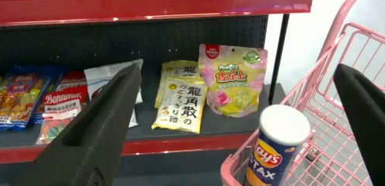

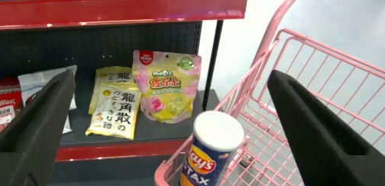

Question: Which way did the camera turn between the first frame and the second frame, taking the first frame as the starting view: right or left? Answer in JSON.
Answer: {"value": "right"}

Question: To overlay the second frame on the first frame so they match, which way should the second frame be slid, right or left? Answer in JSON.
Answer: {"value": "right"}

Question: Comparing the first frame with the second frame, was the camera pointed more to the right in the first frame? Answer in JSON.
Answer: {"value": "no"}

